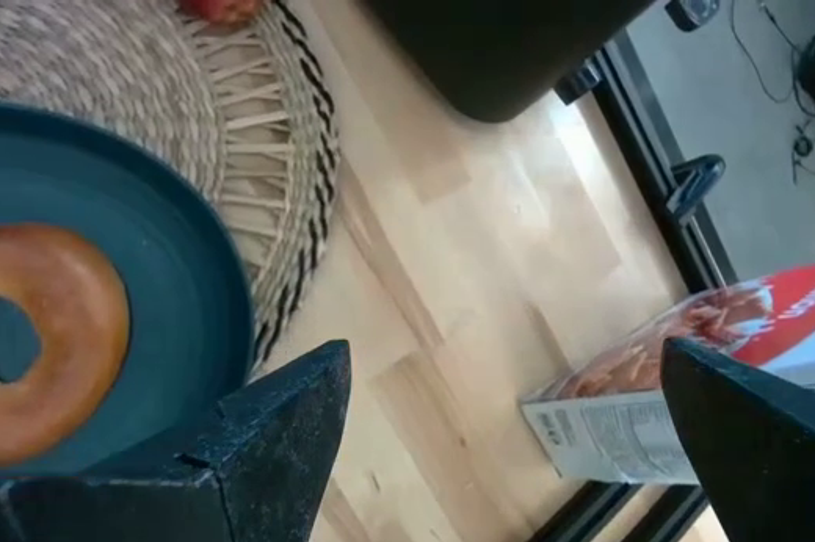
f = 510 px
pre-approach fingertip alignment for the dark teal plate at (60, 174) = 20.3 cm to the left, 1.8 cm up
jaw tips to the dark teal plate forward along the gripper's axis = 14.2 cm
